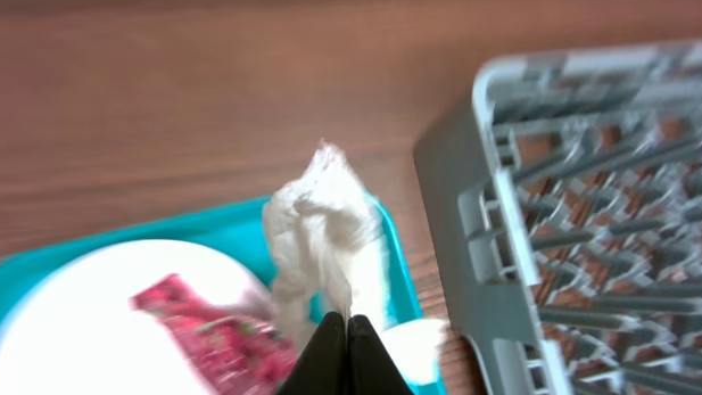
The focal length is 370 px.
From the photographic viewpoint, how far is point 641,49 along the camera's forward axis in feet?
1.234

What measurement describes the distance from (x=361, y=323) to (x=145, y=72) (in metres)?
0.314

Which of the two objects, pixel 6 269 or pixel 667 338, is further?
pixel 667 338

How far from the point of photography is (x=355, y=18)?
0.347m

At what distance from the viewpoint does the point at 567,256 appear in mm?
291

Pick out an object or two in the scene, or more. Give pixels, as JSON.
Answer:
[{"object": "crumpled white napkin", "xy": [324, 227]}]

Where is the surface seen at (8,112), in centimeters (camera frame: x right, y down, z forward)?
(-27.0, -6.7, 28.6)

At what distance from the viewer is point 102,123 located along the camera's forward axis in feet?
0.960

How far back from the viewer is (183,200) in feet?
0.931

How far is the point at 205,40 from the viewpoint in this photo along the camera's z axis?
322 millimetres

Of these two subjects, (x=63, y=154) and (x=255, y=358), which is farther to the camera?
(x=63, y=154)

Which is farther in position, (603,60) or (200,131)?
(200,131)

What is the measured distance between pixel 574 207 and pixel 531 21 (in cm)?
20.0

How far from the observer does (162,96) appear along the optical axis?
30.5cm

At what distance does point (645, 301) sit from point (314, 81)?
0.301 meters

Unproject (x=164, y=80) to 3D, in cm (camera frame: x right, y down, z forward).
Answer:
(-15.7, -9.9, 30.8)

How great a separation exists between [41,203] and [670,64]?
469 millimetres

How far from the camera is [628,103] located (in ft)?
1.024
